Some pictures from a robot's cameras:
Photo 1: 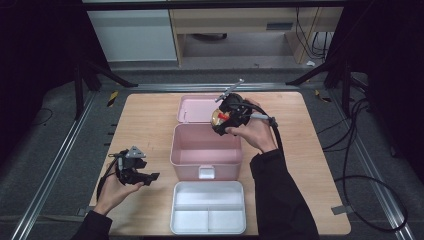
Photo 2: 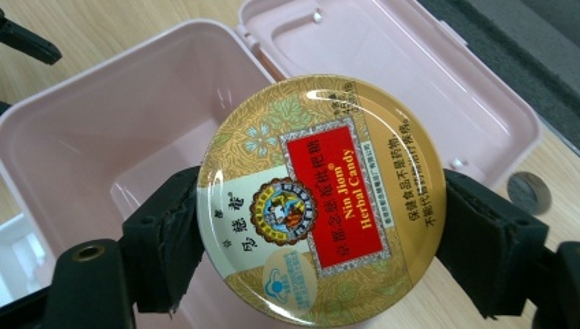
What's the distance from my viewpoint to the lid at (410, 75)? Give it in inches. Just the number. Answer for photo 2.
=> 9.9
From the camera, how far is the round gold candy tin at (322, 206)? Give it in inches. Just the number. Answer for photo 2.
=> 3.1
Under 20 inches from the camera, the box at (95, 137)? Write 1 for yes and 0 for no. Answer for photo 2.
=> 1
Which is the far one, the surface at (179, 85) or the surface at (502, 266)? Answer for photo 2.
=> surface at (179, 85)
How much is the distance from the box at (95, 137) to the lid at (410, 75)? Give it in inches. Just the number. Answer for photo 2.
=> 10.2
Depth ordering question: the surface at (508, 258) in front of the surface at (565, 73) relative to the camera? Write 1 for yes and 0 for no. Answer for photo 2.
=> 1
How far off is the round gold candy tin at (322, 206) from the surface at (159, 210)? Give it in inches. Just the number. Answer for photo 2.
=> 1.6
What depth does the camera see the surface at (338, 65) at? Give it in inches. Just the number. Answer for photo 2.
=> 9.7
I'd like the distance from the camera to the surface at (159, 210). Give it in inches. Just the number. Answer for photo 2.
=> 2.7
